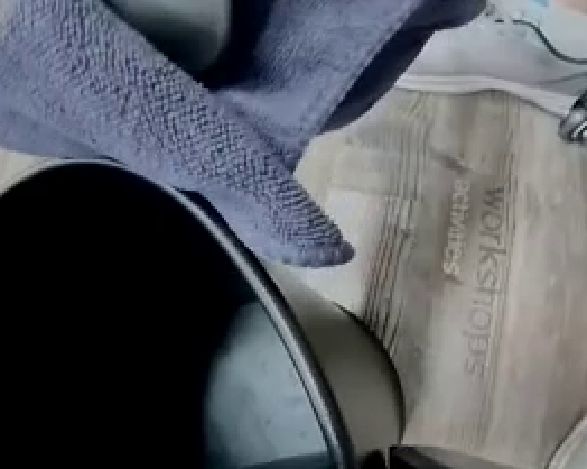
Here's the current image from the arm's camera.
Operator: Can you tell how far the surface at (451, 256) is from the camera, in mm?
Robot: It's about 298 mm away.
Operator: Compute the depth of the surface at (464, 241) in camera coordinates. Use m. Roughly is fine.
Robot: Depth: 0.30 m.
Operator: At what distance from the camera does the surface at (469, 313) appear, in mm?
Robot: Close to 274 mm.
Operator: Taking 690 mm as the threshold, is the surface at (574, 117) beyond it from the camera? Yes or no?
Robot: No.
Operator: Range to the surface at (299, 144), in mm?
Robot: Around 92 mm.
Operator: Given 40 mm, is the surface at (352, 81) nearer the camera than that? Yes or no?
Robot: No.
